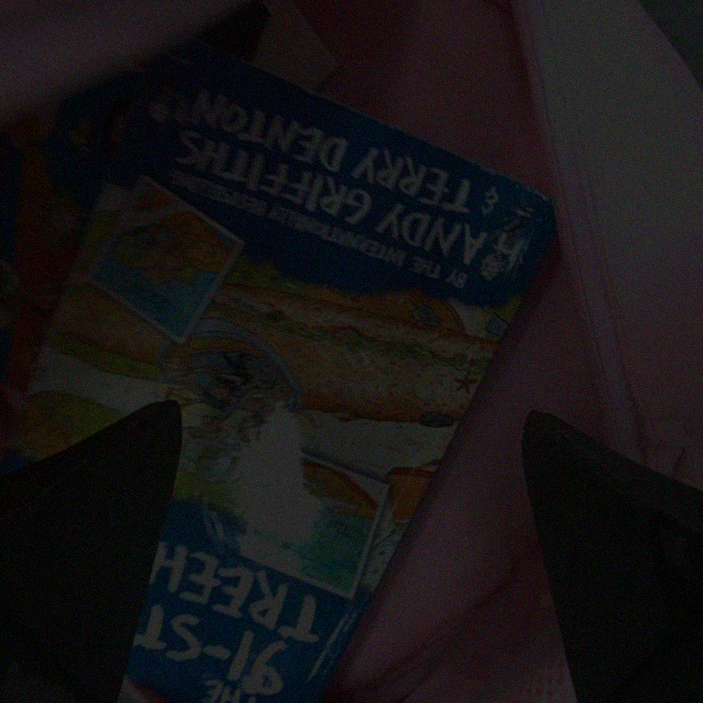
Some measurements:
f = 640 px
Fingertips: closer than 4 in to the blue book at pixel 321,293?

Yes.

